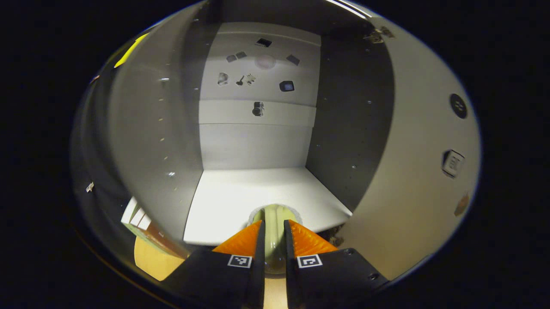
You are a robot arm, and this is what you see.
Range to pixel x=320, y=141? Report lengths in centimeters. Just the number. 41
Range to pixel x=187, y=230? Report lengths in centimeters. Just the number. 19
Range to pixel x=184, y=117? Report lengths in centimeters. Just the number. 22
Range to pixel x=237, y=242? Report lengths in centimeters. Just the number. 9
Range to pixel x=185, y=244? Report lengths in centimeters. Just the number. 16
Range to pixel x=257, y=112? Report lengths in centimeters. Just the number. 39
